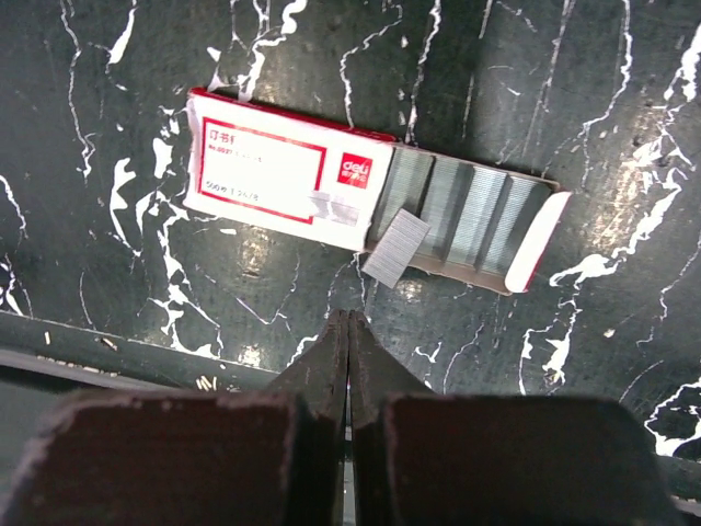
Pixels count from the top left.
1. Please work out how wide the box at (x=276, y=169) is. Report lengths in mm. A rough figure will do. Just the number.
40
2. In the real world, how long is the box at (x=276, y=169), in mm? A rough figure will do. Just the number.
122
